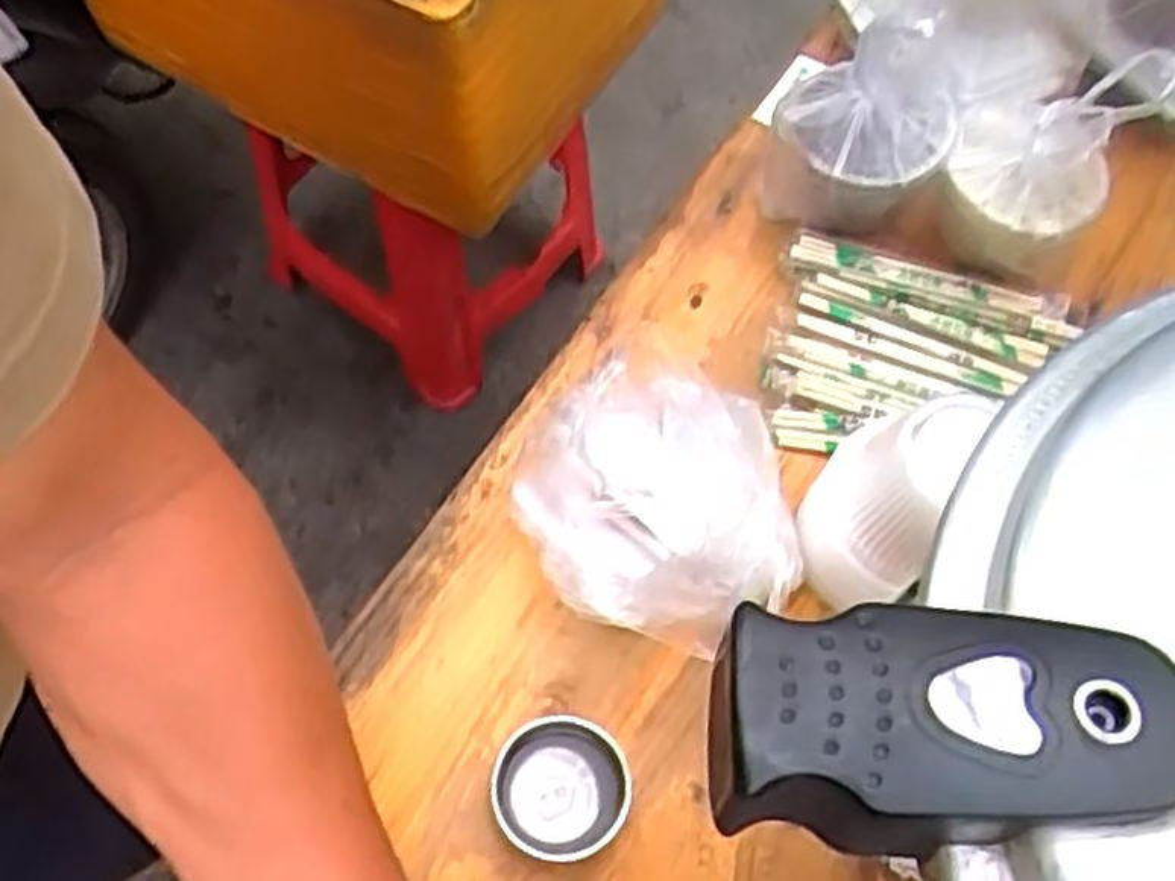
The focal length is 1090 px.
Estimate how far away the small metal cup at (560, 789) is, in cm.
58.3
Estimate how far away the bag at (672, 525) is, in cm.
63.1
